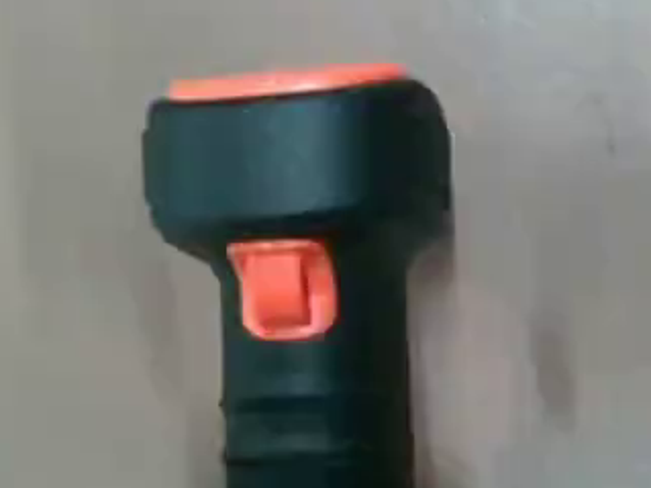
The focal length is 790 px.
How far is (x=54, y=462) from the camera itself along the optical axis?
0.688 ft

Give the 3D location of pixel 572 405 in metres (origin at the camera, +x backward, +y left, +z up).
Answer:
(-0.179, -0.058, -0.038)

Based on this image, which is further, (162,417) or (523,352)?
(162,417)

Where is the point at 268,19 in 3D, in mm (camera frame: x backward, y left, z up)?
(-191, 13, 53)

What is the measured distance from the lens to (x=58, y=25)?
20.4 centimetres

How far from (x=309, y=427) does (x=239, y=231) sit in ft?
0.110

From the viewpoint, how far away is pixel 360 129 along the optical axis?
127 mm

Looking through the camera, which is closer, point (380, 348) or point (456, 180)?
point (380, 348)

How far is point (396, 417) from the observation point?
135mm

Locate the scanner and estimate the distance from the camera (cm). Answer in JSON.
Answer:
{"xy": [296, 368], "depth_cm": 12.9}

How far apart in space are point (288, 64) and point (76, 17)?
5.5cm

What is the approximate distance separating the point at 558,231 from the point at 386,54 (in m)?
0.057

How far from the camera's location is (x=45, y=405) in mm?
209

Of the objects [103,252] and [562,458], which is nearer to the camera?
[562,458]

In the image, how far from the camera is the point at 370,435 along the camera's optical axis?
0.131 metres

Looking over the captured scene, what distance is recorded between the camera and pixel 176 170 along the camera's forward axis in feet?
0.438

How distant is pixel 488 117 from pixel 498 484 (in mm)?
86

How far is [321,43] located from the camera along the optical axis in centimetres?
18.9
